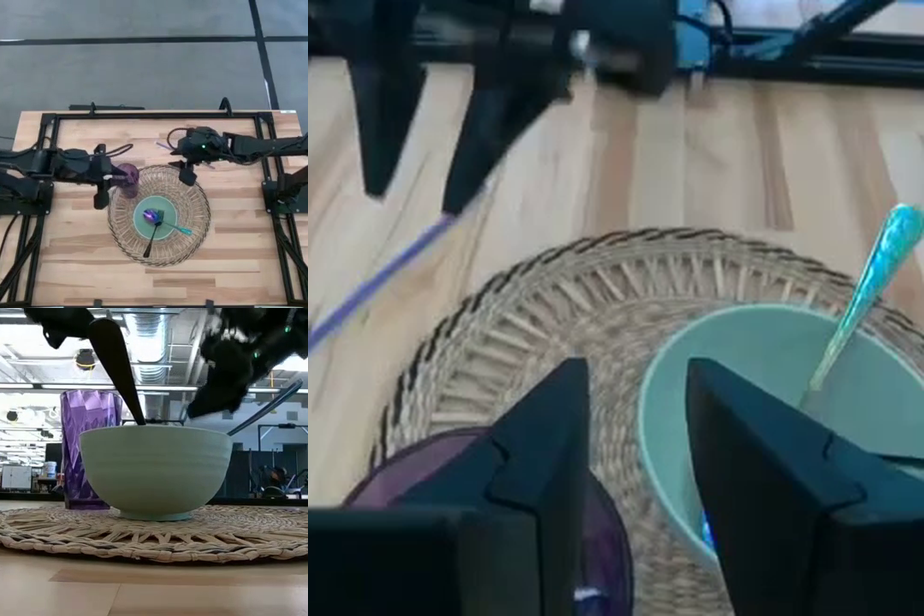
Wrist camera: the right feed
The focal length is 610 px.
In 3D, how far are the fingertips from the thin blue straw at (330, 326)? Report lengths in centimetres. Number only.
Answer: 38.1
